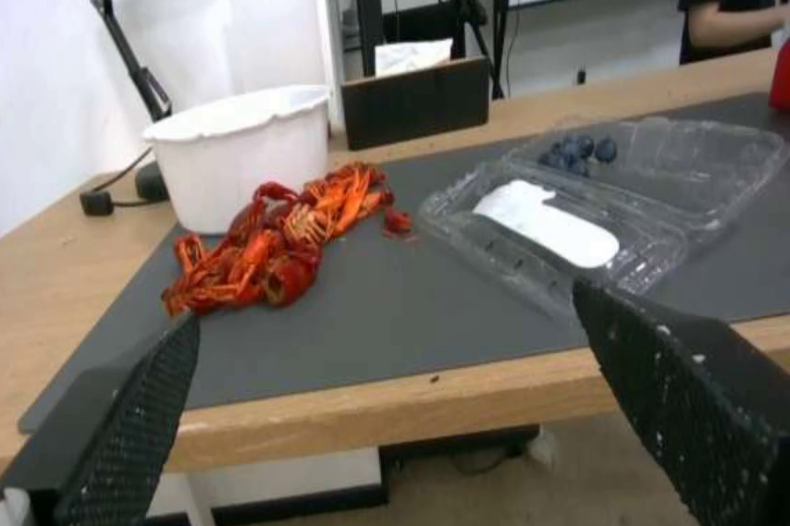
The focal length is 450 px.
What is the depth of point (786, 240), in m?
0.310
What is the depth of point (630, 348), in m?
0.097
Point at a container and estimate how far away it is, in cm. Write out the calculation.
Location: (224, 147)
Edges: (166, 187), (327, 120)
Size in the image = sqrt((327 - 166)^2 + (187 - 120)^2) = 174 px
Actual size ≈ 18.7 cm
Depth = focal length * actual size / size in the image = 450 * 18.7 / 174 = 48.4 cm
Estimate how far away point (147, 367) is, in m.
0.092
